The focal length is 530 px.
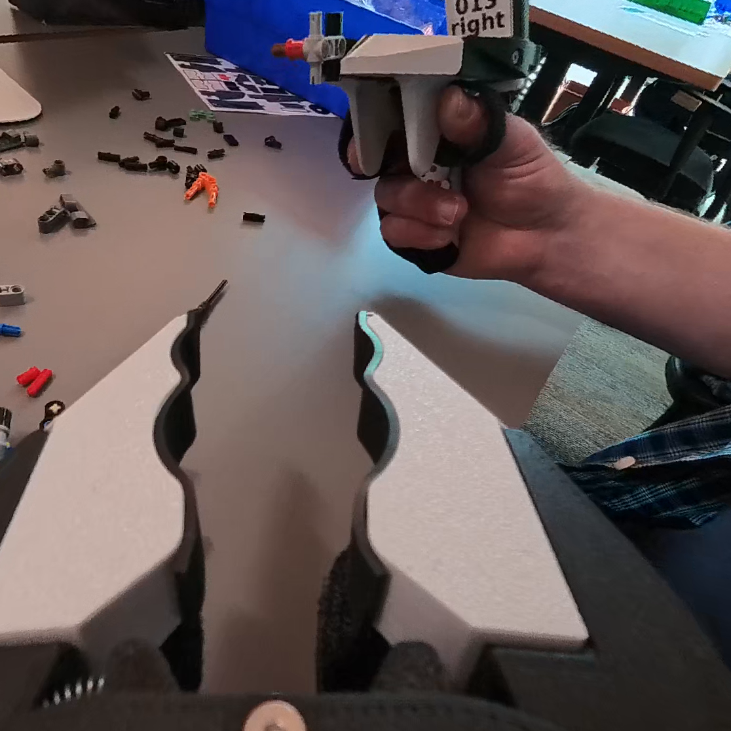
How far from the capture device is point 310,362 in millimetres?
291

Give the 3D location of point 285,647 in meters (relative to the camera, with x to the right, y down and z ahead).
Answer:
(-0.030, 0.100, 0.183)

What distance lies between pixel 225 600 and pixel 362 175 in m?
0.239

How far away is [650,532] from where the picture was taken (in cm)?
29.2

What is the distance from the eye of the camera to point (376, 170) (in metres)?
0.293

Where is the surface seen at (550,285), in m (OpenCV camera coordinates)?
(0.111, -0.050, 0.359)

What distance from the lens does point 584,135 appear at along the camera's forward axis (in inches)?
79.92

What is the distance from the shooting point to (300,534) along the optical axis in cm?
21.5

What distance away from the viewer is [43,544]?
0.065 metres

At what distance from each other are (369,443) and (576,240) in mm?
277

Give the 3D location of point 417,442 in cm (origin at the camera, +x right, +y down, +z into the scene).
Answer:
(0.8, 1.3, 9.2)

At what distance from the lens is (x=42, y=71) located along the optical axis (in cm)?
44.6

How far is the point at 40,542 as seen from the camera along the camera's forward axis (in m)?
0.065

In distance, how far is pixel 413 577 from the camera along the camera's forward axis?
6.9 centimetres
